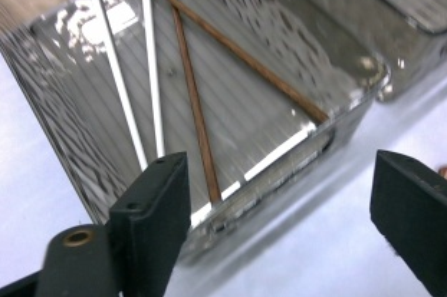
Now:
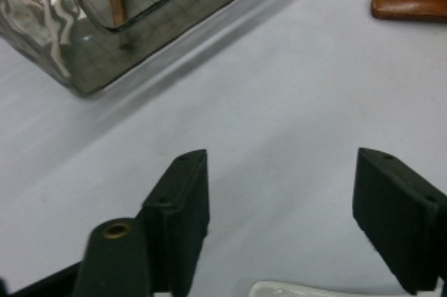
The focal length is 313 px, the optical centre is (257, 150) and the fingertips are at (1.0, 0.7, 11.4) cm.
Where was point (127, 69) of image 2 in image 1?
[219, 239]
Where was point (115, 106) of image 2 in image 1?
[210, 273]
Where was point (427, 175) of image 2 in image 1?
out of view
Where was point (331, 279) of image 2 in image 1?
out of view
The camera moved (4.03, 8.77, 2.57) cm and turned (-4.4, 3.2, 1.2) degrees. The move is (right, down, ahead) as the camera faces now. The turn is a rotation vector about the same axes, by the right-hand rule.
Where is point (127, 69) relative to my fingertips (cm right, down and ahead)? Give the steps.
Same point in image 1: (219, 239)
Lens distortion: small
With the camera's turn undone = (219, 239) rotated by (4.4, -3.2, -1.2) degrees = (204, 215)
Parallax in y = 215 - 69 = 146 px
Pixels from centre = 215 - 150 = 65 px
Depth = (focal length * move down - pixels from centre * move ahead) / parallax = (313 * 8.77 - 65 * 2.57) / 146 = (2745.01 - 167.05) / 146 = 2577.96 / 146 = 17.7 cm
Right of the camera = (x - centre x) * depth / focal length = (127 - 257) * 17.7 / 313 = -7.4 cm
Down from the camera = (y - centre y) * depth / focal length = (69 - 150) * 17.7 / 313 = -4.6 cm
Offset = (right, down, depth) - fingertips = (-7.4, -4.6, 17.7) - (1.0, 0.7, 11.4) = (-8.4, -5.3, 6.3) cm
Would closing now pinch that exact spot? no
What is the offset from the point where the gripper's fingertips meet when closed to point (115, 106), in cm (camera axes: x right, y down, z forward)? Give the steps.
Same point in image 1: (210, 273)
Lens distortion: small
With the camera's turn undone = (210, 273) rotated by (4.4, -3.2, -1.2) degrees = (196, 248)
Parallax in y = 248 - 106 = 142 px
Pixels from centre = 248 - 150 = 98 px
Depth = (focal length * move down - pixels from centre * move ahead) / parallax = (313 * 8.77 - 98 * 2.57) / 142 = (2745.01 - 251.86) / 142 = 2493.15 / 142 = 17.6 cm
Right of the camera = (x - centre x) * depth / focal length = (115 - 257) * 17.6 / 313 = -8.0 cm
Down from the camera = (y - centre y) * depth / focal length = (106 - 150) * 17.6 / 313 = -2.5 cm
Offset = (right, down, depth) - fingertips = (-8.0, -2.5, 17.6) - (1.0, 0.7, 11.4) = (-9.0, -3.2, 6.2) cm
Would closing now pinch that exact spot? no
